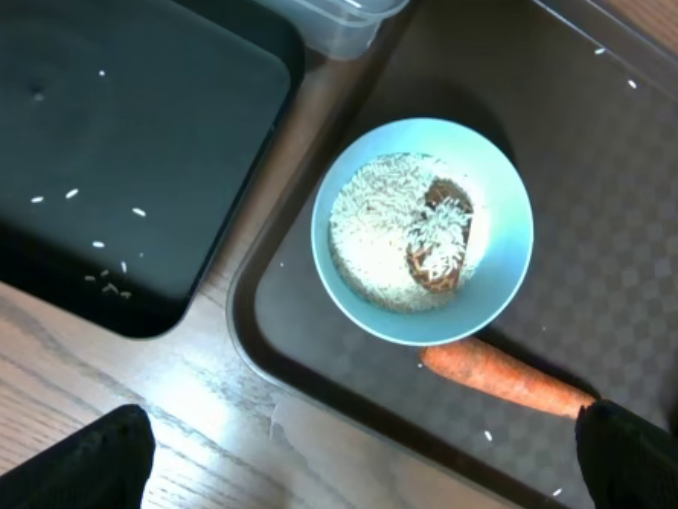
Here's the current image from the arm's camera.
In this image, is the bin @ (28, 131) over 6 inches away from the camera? yes
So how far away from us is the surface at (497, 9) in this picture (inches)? 12.0 inches
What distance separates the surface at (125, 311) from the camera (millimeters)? 293 millimeters
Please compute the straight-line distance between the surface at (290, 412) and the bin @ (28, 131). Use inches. 8.8 inches
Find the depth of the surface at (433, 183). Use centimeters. 28.9 centimeters
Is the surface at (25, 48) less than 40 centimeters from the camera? yes
